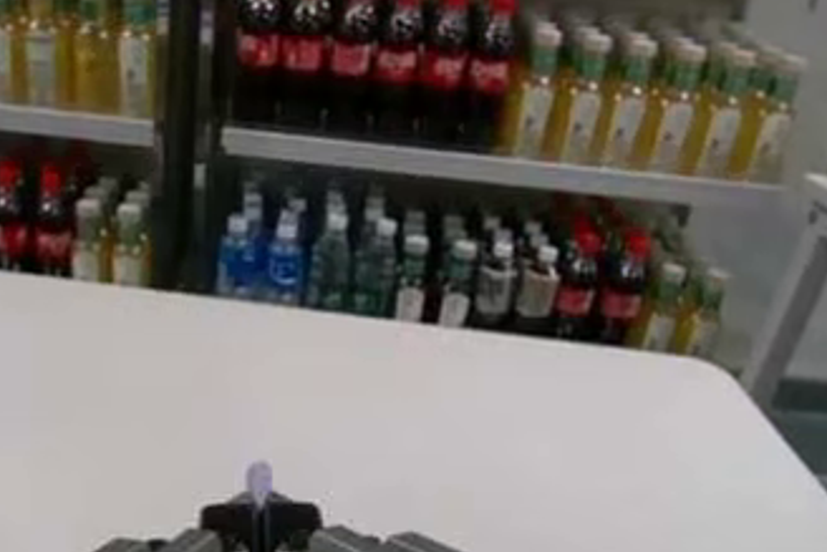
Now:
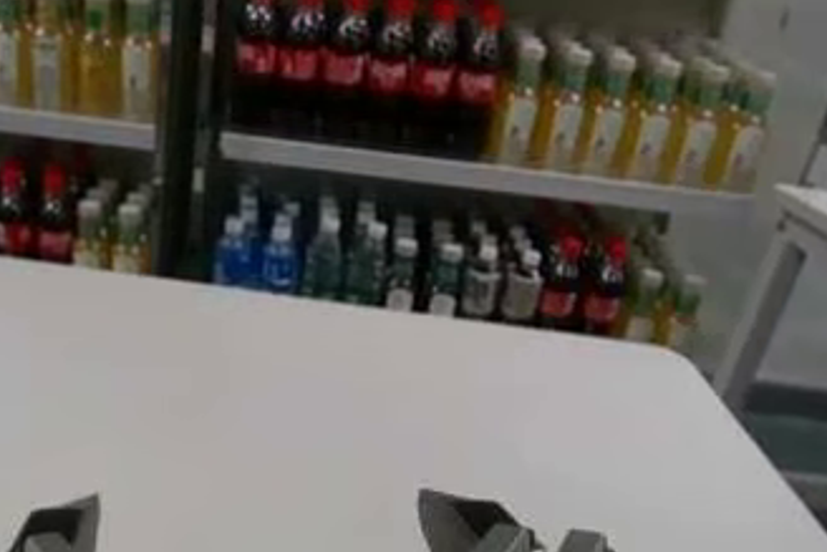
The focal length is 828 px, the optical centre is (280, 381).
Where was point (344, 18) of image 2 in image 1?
[350, 6]
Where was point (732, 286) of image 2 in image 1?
[759, 280]
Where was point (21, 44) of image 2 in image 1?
[14, 37]
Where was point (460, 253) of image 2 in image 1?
[473, 250]
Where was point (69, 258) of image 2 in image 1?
[67, 259]
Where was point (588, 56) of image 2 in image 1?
[606, 42]
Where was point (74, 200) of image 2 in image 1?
[72, 199]
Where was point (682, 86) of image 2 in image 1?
[705, 72]
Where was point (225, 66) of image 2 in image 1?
[226, 58]
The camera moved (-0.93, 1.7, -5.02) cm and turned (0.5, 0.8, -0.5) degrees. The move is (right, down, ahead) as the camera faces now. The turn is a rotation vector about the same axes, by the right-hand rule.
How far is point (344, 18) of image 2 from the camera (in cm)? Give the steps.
Same point in image 1: (350, 6)
Lens distortion: small
Corrected for the turn = (350, 6) rotated by (-0.5, -0.8, 0.5) degrees = (341, 16)
Parallax in x = 341 - 344 = -3 px, too small to triangulate
Depth ≈ 131.1 cm
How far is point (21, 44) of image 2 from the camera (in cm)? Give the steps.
Same point in image 1: (14, 37)
Lens distortion: small
Corrected for the turn = (14, 37) rotated by (-0.5, -0.8, 0.5) degrees = (5, 42)
Parallax in x = 5 - 21 = -16 px
Pixels from centre = 5 - 280 = -275 px
Depth = (focal length × move right - pixels from centre × move ahead) / parallax = (828 × (-0.93) - (-275) × (-5.02)) / (-16) = (-770.04 - 1380.5) / (-16) = -2150.54 / (-16) = 134.4 cm
